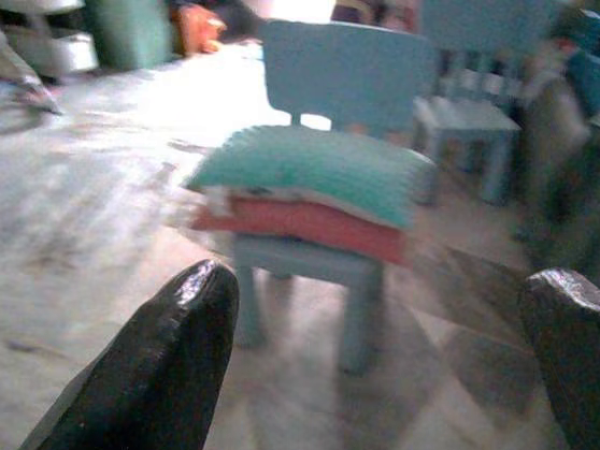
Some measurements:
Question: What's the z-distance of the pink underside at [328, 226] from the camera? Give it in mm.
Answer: About 844 mm from the camera.

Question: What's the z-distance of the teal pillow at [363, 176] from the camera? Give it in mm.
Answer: About 802 mm from the camera.

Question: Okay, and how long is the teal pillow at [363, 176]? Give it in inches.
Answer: 15.4 in end to end.

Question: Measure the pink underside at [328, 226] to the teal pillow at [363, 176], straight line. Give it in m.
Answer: Looks like 0.118 m.

